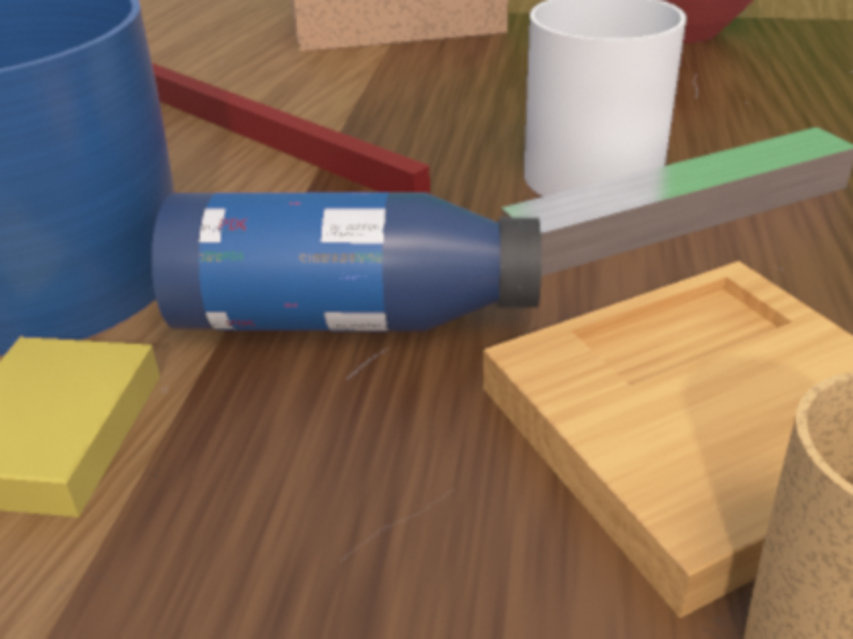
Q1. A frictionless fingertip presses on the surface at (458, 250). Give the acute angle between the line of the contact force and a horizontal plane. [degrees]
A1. 40 deg

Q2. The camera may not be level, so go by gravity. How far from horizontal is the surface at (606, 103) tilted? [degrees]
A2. 90 deg

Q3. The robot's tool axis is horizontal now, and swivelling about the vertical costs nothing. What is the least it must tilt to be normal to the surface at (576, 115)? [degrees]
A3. 0 deg

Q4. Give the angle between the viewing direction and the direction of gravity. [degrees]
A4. 53 deg

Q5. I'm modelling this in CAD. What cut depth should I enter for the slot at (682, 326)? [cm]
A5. 0.5 cm

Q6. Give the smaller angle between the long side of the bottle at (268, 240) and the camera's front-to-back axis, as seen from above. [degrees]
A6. 86 deg

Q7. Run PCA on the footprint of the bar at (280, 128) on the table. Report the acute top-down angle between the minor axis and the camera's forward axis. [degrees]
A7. 41 deg

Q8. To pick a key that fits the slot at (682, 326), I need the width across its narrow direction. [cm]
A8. 2.9 cm

